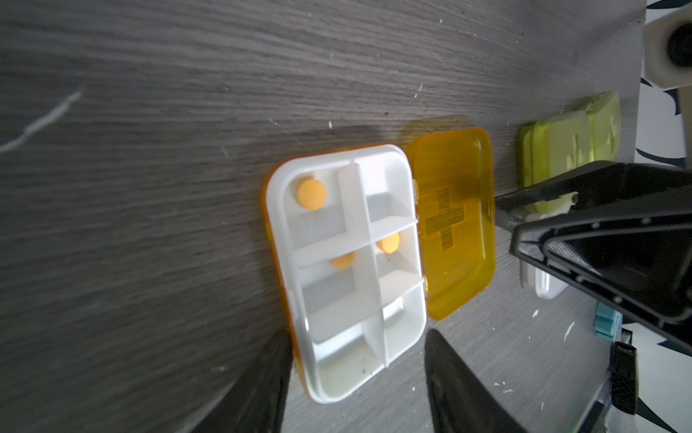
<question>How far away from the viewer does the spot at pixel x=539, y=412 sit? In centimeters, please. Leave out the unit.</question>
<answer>26.3</answer>
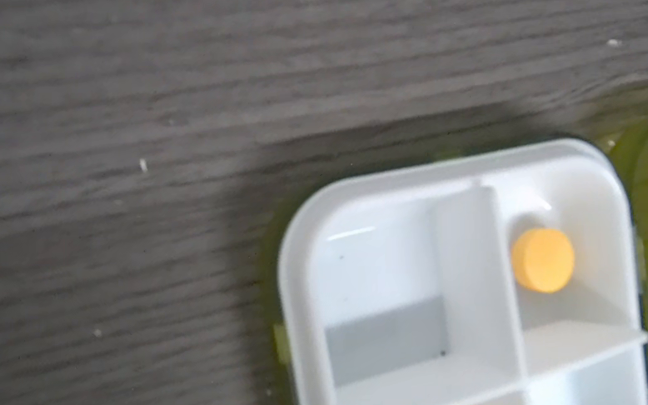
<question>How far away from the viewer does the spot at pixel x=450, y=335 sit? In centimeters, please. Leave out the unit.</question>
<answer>9.9</answer>
